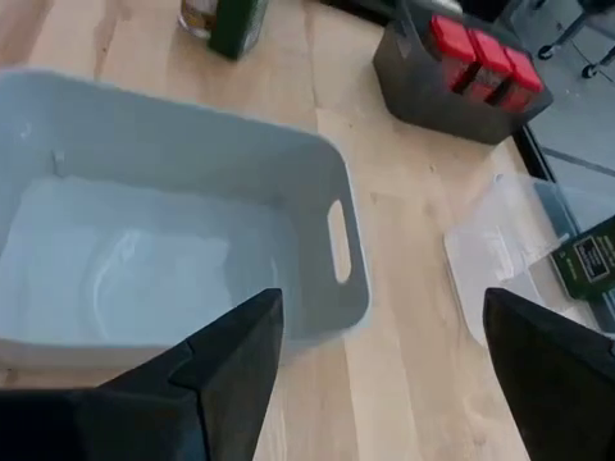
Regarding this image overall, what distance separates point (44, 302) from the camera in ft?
0.786

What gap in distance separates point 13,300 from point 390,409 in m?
0.235

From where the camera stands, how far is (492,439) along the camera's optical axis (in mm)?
294

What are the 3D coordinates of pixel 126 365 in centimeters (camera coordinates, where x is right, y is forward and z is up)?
(-9.6, 22.7, -7.2)

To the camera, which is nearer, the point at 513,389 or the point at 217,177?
the point at 513,389

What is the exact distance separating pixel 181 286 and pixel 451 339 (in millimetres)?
213

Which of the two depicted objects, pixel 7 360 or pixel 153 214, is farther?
pixel 153 214

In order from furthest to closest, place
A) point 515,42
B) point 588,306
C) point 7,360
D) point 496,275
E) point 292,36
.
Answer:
1. point 515,42
2. point 292,36
3. point 588,306
4. point 496,275
5. point 7,360

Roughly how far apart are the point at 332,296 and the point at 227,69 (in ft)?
0.850

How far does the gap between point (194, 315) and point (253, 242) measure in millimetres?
70

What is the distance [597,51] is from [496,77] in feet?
13.687

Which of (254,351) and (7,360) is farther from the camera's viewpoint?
(7,360)

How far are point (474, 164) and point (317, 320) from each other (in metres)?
0.315

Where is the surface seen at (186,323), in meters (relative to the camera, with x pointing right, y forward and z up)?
(-0.074, 0.262, -0.057)

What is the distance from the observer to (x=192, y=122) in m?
0.258

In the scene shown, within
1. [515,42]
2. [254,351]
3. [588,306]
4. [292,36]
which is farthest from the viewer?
[515,42]

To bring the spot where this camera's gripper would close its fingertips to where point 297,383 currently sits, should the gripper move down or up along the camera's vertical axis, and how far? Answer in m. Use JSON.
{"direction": "down", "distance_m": 0.079}

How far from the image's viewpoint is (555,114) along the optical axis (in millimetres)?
2705

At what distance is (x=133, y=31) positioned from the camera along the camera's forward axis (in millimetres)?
382

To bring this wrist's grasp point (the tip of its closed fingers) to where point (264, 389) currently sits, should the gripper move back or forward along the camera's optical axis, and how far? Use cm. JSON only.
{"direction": "back", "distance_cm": 1.8}

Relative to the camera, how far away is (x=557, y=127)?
2.616 meters

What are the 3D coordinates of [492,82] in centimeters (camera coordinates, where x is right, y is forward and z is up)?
(21.6, 46.4, 17.2)

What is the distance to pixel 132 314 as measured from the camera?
253 millimetres

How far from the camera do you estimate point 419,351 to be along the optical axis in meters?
0.312

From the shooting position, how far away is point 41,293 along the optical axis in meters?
0.242

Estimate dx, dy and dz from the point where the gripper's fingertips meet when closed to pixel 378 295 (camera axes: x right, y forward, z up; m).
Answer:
(0.037, 0.219, -0.032)

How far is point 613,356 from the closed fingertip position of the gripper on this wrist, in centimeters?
5.4
